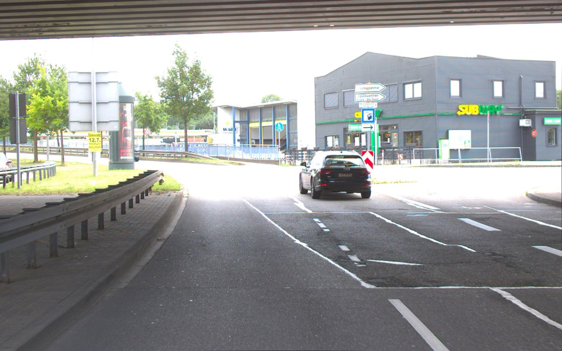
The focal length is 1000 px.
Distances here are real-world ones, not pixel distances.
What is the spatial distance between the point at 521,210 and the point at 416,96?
1848 inches

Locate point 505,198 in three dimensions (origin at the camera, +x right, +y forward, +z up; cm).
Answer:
(687, 3045, -79)

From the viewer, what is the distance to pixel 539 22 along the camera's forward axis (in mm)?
28728

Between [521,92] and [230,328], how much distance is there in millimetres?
64699

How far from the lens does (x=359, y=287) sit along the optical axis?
1168 cm

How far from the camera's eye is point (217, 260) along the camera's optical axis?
14541 mm

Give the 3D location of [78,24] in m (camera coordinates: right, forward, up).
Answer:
(-5.56, 27.80, 4.07)

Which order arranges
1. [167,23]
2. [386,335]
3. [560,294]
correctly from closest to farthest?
[386,335]
[560,294]
[167,23]

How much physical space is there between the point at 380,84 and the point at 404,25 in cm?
1133

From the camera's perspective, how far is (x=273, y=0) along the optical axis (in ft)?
78.6

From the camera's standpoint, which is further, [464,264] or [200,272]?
[464,264]

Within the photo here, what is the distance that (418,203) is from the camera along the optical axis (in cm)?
2801

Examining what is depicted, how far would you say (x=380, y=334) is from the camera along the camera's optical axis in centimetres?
866

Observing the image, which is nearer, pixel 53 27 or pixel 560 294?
pixel 560 294

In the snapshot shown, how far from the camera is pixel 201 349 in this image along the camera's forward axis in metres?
8.03

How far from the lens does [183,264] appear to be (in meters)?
13.9

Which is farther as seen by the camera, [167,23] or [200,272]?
[167,23]

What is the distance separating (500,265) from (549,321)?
4.73 meters

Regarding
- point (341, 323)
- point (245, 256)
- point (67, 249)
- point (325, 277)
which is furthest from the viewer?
point (245, 256)

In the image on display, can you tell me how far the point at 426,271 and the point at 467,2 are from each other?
42.8 ft

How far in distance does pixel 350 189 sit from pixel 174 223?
10.1 m

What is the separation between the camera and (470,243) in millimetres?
17268

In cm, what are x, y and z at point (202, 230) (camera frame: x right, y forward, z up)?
(-150, 1959, -114)
